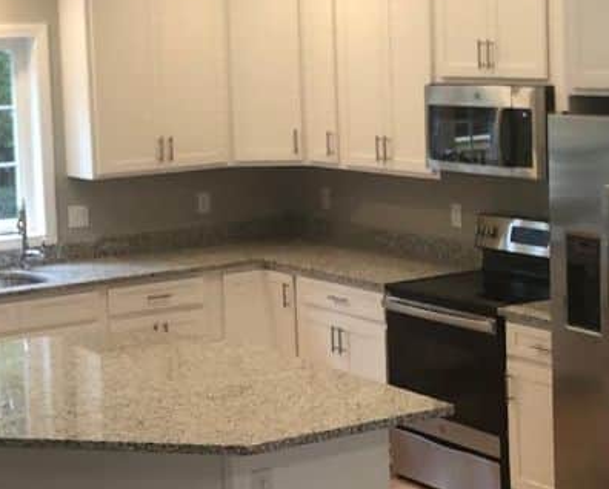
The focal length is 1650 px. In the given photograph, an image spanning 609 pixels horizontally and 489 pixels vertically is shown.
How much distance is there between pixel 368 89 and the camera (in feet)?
24.7

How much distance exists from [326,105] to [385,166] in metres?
0.50

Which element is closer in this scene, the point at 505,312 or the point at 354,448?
the point at 354,448

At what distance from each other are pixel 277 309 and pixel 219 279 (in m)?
0.32

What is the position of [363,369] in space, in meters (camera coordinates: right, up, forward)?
(0.26, -0.56, 7.37)

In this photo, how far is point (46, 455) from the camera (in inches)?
192

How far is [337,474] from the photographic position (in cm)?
493

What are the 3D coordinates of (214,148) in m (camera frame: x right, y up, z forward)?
(-0.44, 0.47, 8.10)

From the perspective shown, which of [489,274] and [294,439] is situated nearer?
[294,439]

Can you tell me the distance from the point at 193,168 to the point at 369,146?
38.8 inches

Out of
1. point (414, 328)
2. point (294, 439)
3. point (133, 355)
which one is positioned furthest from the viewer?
point (414, 328)

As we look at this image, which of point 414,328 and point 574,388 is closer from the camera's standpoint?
point 574,388

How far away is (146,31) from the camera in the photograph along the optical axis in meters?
7.88

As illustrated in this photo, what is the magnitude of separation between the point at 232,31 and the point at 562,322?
2.88 metres

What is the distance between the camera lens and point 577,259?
5.70 m

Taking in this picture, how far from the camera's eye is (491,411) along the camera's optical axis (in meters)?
6.61

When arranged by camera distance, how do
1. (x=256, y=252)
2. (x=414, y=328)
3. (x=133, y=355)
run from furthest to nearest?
(x=256, y=252), (x=414, y=328), (x=133, y=355)

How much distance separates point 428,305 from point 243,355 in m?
1.51

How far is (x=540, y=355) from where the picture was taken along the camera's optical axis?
6.31m

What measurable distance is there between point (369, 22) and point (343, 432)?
3.20 meters

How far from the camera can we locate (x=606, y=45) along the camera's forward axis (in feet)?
18.3

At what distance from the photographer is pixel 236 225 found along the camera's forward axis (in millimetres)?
8652

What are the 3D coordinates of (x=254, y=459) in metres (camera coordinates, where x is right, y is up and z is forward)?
(-0.14, -0.62, 4.76)
